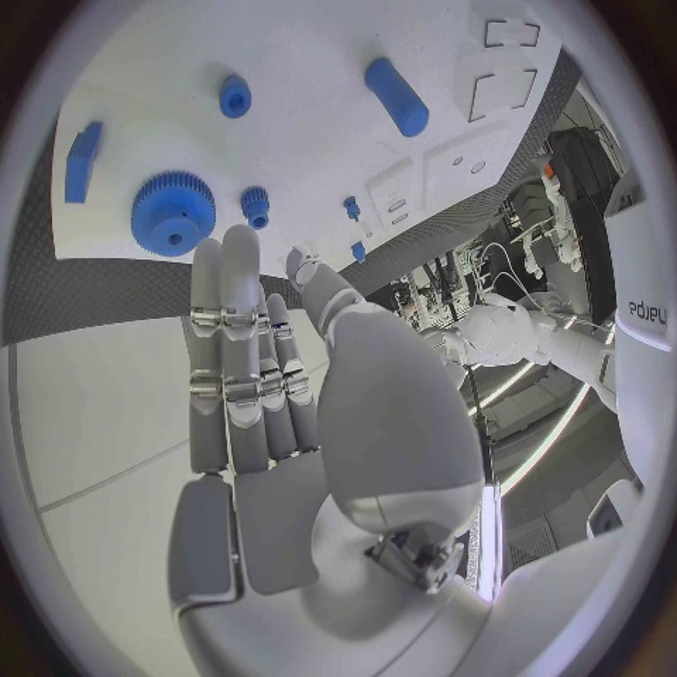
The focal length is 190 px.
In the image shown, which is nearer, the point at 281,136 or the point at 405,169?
the point at 281,136

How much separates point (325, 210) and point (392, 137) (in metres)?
0.09

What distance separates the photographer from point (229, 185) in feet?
0.35

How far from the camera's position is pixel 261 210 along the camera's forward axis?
0.411 ft

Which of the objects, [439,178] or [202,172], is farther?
[439,178]

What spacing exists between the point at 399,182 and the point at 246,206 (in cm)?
15.6

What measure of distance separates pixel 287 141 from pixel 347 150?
51mm

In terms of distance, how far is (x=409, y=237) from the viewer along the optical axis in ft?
1.19

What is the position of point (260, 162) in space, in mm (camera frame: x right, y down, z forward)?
(-50, -96, 103)

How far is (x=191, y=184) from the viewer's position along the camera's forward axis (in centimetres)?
8.3

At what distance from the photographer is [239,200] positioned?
0.406 ft

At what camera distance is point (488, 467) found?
1.654 ft

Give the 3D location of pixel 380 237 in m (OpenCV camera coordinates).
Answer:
(0.079, -0.137, 0.301)

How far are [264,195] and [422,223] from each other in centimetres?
29.9

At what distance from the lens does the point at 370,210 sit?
0.22m

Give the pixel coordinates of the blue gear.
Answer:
(172, 212)

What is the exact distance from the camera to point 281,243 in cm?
20.5

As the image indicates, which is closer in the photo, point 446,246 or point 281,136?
point 281,136

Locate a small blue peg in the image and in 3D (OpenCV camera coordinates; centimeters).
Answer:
(254, 208), at (-5.9, -7.8, 12.3)
